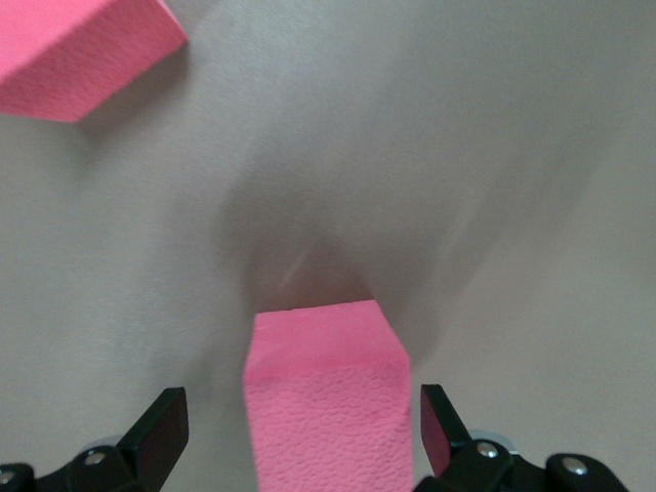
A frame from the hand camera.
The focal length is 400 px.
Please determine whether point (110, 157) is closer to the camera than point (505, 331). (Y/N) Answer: Y
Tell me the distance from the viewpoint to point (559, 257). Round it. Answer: 20 cm
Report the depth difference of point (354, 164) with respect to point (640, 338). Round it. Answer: -4 cm
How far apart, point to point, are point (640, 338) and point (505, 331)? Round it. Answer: 8 cm
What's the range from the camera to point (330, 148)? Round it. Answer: 17 cm
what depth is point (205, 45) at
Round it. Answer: 16 cm
